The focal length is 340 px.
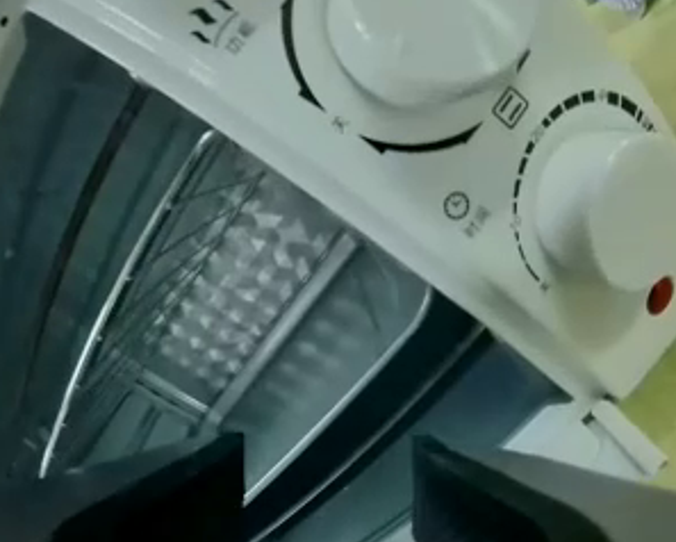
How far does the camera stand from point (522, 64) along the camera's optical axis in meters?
0.07

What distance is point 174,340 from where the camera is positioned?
359 millimetres

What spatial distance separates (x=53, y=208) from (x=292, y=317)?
262mm

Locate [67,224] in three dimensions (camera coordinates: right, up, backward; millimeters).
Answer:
(-125, 22, -132)

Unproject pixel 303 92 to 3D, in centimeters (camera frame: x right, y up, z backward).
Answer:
(-0.7, 3.6, -6.5)

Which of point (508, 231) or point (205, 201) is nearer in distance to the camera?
point (508, 231)

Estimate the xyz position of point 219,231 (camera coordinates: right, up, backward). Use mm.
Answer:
(-117, 40, -326)

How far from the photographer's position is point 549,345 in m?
0.09

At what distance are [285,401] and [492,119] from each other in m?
0.38

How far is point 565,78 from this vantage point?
0.218ft

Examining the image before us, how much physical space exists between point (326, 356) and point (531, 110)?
33.1cm

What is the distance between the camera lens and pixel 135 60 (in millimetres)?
64

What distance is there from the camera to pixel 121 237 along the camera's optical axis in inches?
9.99

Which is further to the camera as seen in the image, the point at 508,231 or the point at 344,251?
the point at 344,251

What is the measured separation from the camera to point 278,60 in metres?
0.06

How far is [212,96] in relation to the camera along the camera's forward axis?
0.07 meters

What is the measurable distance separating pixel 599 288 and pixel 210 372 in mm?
381

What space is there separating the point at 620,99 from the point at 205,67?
0.10 metres

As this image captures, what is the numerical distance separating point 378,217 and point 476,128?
0.096ft

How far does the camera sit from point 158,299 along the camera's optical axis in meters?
0.34

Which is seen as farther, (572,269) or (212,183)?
(212,183)
